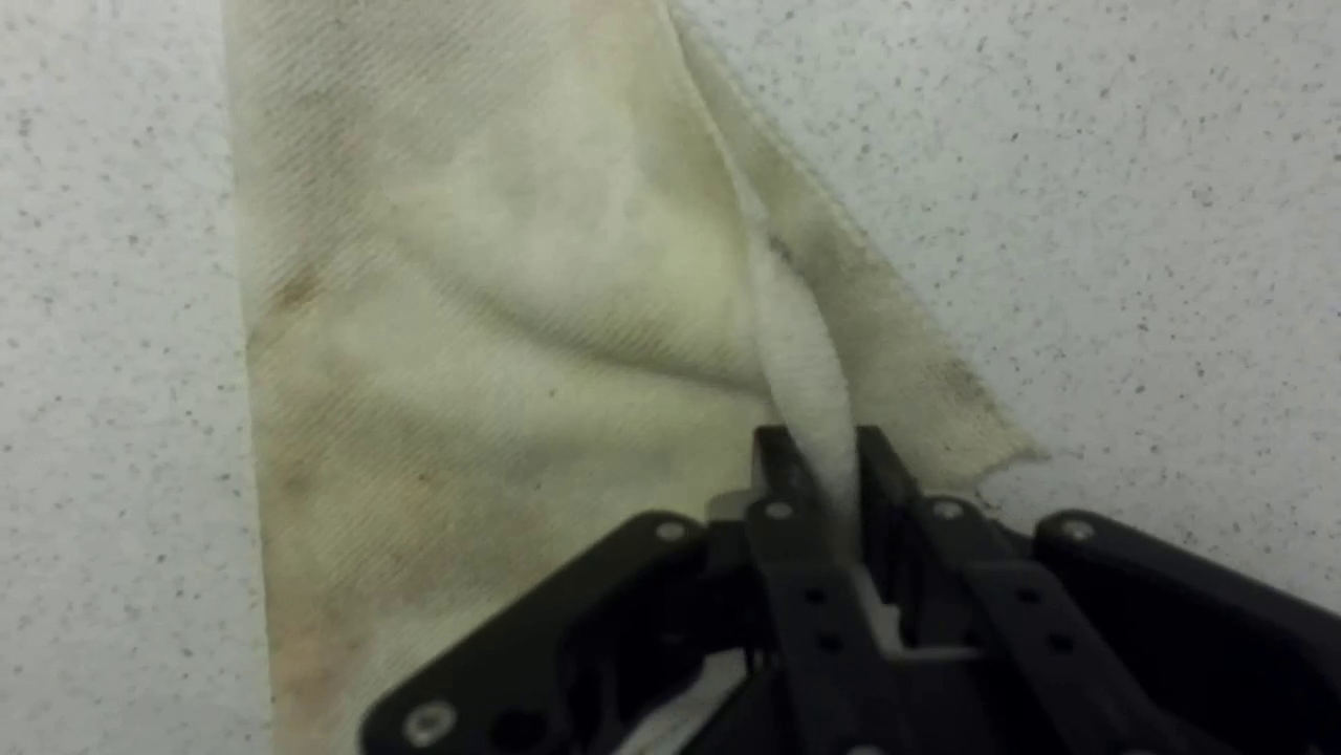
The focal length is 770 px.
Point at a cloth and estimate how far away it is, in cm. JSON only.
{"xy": [566, 281], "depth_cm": 18.7}
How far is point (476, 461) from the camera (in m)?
0.198
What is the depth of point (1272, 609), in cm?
10.1
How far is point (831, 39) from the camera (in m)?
0.183
